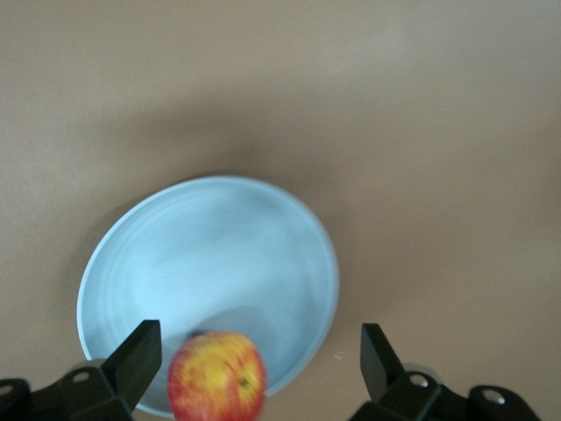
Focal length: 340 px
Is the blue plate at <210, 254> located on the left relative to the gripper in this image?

Yes.

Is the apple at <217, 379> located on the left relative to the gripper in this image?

Yes.

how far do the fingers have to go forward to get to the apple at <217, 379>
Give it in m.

0.072

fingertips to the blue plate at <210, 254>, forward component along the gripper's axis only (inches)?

4.3

